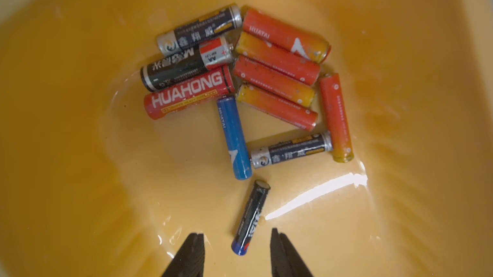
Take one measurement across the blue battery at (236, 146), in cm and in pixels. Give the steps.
Real span: about 4.3 cm
Endpoints: (224, 97), (245, 179)
Apparent span = sqrt((245 - 224)^2 + (179 - 97)^2) = 85 px
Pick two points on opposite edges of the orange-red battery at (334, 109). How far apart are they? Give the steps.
Real span: about 4.3 cm
Endpoints: (328, 74), (344, 162)
Apparent span = sqrt((344 - 328)^2 + (162 - 74)^2) = 89 px
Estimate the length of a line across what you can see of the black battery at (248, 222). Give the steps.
Real span: about 4.6 cm
Endpoints: (237, 254), (263, 181)
Apparent span = sqrt((263 - 237)^2 + (254 - 181)^2) = 77 px
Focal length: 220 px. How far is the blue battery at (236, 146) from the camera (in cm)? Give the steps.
Depth = focal length * real span / apparent span = 220 * 4.3 / 85 = 11.1 cm
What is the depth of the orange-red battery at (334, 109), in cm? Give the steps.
Depth = focal length * real span / apparent span = 220 * 4.3 / 89 = 10.6 cm
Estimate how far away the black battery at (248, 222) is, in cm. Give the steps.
Depth = focal length * real span / apparent span = 220 * 4.6 / 77 = 13.1 cm
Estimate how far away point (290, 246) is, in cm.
8.1
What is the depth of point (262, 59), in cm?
10.5
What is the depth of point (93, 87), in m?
0.109
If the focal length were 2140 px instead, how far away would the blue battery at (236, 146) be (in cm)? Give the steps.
Depth = focal length * real span / apparent span = 2140 * 4.3 / 85 = 108.3 cm
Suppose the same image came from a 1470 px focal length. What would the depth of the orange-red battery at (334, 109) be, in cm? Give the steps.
Depth = focal length * real span / apparent span = 1470 * 4.3 / 89 = 71.0 cm
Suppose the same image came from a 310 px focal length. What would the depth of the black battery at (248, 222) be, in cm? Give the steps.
Depth = focal length * real span / apparent span = 310 * 4.6 / 77 = 18.5 cm
